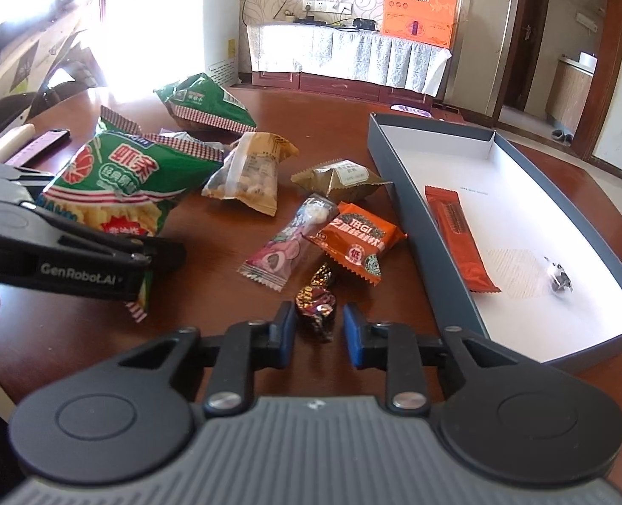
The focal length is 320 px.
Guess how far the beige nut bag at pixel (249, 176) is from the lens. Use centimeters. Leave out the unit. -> 24.3
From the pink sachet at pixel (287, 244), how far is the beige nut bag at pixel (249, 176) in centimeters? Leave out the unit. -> 7.3
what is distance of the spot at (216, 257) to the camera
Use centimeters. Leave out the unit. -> 21.1
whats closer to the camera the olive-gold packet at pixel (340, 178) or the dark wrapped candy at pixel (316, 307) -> dark wrapped candy
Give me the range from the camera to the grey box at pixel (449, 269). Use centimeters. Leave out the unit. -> 15.9
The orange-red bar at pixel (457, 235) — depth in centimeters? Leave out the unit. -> 21.5
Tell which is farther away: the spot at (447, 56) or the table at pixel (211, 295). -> spot at (447, 56)
